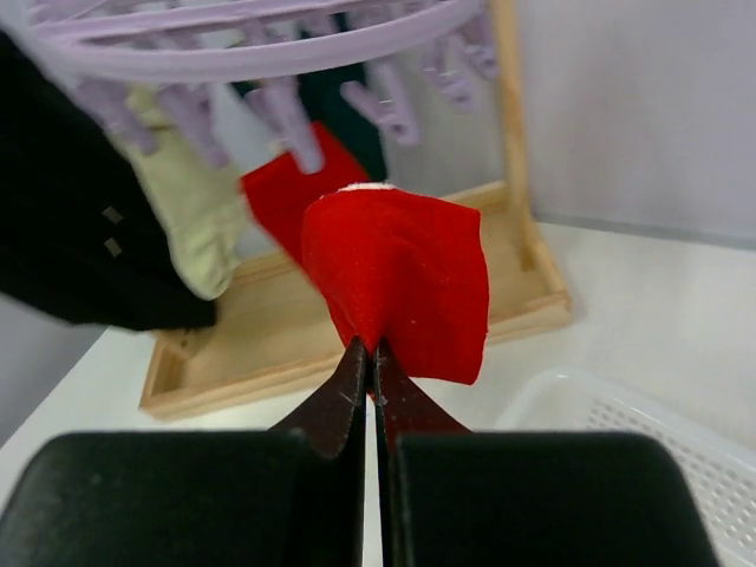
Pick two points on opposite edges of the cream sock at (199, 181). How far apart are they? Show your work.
Real size ≈ 7.1 cm
Endpoints: (151, 204), (233, 166)
Size in the image = √((233 - 151)² + (204 - 166)²) = 90 px
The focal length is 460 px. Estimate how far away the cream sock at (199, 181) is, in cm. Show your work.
Depth = focal length × real size / size in the image = 460 × 7.1 / 90 = 36.3 cm
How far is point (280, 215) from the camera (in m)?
0.301
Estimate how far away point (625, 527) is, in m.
0.030
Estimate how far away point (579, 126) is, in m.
0.566
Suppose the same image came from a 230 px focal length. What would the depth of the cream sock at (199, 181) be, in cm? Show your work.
Depth = focal length × real size / size in the image = 230 × 7.1 / 90 = 18.1 cm
